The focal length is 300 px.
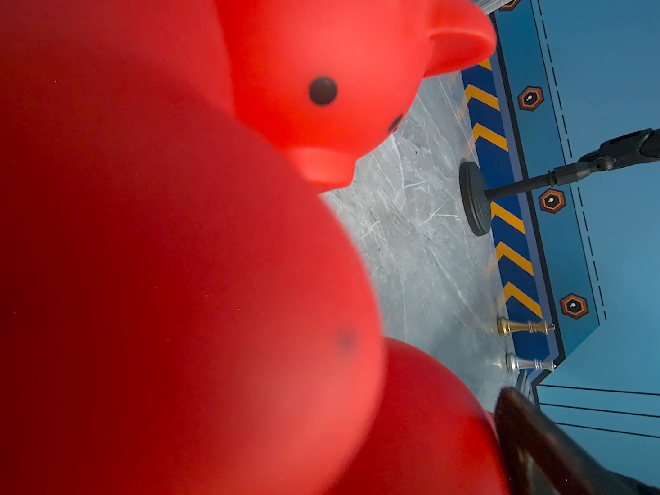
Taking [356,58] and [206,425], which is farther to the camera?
[356,58]

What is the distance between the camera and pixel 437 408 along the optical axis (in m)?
0.077

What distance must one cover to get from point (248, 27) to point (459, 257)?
1.185 feet

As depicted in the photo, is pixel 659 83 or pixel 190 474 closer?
pixel 190 474

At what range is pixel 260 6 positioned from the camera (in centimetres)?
6.3

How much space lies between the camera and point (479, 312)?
1.353ft

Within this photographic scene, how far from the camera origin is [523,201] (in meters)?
0.592

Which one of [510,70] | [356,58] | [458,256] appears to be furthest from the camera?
[510,70]

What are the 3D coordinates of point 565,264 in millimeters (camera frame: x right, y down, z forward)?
(465, 31, 559)

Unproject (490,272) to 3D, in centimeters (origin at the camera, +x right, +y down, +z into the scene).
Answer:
(27.0, 3.8, 48.7)

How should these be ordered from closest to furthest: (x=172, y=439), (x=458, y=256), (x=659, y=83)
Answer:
1. (x=172, y=439)
2. (x=458, y=256)
3. (x=659, y=83)

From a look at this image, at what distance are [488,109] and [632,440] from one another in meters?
0.658

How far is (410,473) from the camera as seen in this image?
65mm

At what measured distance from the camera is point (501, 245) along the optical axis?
0.627 metres

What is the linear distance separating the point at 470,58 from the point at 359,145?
0.166ft

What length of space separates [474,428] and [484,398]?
364mm

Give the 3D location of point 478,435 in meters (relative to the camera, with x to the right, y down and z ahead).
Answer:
(0.039, 0.046, 0.078)

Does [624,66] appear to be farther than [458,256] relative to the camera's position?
Yes

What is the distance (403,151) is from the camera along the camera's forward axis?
10.92 inches

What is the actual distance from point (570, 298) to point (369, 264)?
1.879 ft

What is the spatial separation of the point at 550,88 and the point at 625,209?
0.251 meters

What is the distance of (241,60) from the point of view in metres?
0.069

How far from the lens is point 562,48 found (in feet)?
1.720
